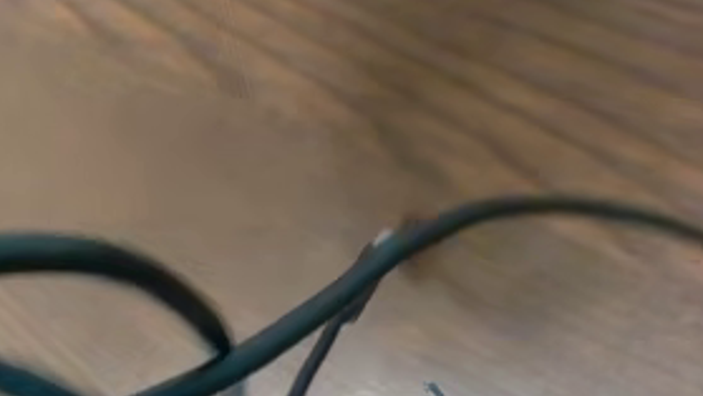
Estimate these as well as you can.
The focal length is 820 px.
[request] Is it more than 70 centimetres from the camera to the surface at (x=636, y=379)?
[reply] No.
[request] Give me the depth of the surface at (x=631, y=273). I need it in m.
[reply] 0.279 metres.
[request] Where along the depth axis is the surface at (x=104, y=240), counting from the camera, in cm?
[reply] 36.2 centimetres.
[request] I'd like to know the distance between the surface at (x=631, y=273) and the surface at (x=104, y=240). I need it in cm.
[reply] 21.7 centimetres.
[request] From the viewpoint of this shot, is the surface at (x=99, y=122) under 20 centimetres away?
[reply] No.
